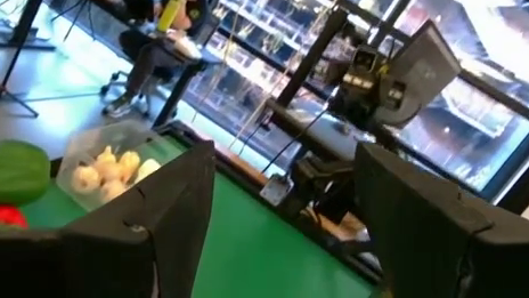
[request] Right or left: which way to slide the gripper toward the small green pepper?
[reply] left
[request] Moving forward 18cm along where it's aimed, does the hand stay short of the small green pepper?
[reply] yes
